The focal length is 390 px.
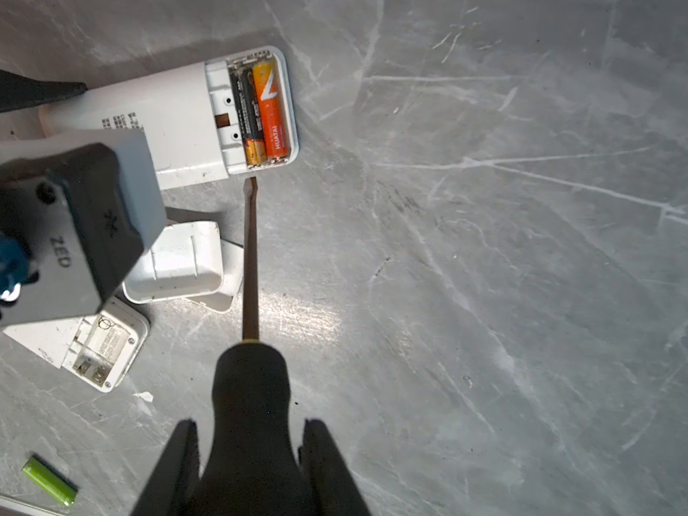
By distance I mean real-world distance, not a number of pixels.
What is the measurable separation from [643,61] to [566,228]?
0.073 meters

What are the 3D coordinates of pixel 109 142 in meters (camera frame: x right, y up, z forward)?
(-0.057, 0.026, 0.084)

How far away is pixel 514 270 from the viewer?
23.0cm

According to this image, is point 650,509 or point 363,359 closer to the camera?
point 363,359

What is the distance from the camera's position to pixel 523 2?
185 mm

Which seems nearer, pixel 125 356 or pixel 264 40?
pixel 264 40

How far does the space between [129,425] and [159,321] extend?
8.3 centimetres

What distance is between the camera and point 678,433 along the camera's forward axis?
267 millimetres

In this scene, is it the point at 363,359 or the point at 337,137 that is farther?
the point at 363,359

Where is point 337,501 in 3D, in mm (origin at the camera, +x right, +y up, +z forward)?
(-2, -38, 73)

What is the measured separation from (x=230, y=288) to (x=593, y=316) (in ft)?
0.619

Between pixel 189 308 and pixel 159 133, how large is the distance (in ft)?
0.331

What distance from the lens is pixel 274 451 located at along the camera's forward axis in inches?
3.07

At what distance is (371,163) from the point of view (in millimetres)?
205

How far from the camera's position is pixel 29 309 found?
0.243 feet

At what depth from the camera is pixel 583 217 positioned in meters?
0.222

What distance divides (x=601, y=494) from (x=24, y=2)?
409 millimetres

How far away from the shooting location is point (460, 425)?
0.861 feet

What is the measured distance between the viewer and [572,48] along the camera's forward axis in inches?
7.63

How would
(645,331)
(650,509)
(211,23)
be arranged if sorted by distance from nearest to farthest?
(211,23) < (645,331) < (650,509)

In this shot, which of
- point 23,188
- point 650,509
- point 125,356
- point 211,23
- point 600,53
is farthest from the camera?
point 650,509

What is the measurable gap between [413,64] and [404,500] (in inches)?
9.65

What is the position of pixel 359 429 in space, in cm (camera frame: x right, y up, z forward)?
(0.6, -9.7, 26.2)
